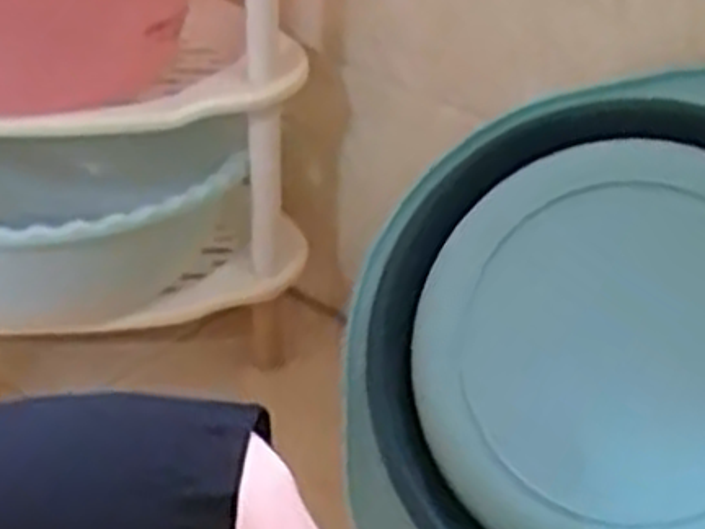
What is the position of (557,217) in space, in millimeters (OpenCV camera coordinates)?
(134, -30, 721)

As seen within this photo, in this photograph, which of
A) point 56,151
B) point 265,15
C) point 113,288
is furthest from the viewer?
point 56,151

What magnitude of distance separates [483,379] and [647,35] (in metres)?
0.292

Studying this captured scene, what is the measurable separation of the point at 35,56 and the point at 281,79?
0.194 meters

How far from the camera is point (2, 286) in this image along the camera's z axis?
0.961 m

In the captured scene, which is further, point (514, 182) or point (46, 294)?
point (46, 294)

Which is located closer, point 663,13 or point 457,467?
point 457,467

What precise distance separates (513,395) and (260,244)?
0.396m

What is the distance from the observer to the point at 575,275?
0.710 meters

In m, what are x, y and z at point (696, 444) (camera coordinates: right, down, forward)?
(0.210, 0.111, 0.672)

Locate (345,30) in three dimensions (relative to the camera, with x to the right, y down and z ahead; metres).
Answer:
(-0.006, -0.210, 0.995)

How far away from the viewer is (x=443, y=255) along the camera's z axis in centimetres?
74.1

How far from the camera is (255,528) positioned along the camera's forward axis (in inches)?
13.76

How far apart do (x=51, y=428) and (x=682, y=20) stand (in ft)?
1.929

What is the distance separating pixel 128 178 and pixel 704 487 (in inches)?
26.02

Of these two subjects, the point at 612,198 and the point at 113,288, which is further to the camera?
the point at 113,288

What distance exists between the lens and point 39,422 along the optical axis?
355 millimetres

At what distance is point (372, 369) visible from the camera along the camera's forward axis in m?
0.732

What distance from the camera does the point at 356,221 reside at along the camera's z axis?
109.4 cm

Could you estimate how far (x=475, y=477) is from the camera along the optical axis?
689mm

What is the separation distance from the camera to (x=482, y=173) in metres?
0.759

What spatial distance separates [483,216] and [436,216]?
0.044 meters

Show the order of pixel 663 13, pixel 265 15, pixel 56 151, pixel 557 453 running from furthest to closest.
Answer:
pixel 56 151
pixel 265 15
pixel 663 13
pixel 557 453
